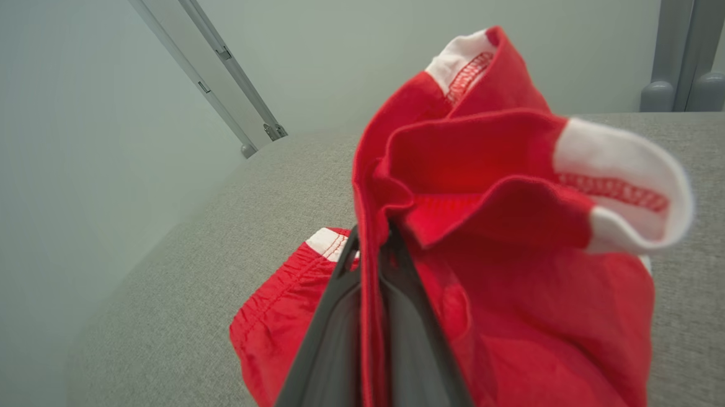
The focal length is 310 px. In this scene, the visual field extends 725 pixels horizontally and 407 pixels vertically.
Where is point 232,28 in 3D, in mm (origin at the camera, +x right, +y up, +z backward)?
(-321, 433, -745)

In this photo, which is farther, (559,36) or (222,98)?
(222,98)

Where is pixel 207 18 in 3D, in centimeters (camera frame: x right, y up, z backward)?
(-38.6, 46.1, -74.7)

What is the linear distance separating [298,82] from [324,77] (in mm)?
84

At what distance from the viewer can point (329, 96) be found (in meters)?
0.785

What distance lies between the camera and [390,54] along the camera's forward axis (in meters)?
0.619

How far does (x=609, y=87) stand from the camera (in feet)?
1.574

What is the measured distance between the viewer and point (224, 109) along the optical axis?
0.813m

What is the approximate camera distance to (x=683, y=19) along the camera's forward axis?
14.75 inches

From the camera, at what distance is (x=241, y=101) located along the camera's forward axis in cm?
85.2

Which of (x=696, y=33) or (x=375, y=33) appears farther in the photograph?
(x=375, y=33)

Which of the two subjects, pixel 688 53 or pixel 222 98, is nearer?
pixel 688 53

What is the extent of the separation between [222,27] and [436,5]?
21.44 inches

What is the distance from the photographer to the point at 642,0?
1.257 ft

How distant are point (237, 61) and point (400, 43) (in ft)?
1.574

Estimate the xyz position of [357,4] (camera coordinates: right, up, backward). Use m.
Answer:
(-0.009, 0.373, -0.567)

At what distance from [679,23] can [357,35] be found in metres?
0.502

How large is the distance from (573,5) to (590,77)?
0.120 meters

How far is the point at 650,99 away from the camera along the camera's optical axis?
45.3 centimetres

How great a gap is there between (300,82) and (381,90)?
229 mm

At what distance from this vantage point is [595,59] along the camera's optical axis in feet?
1.518
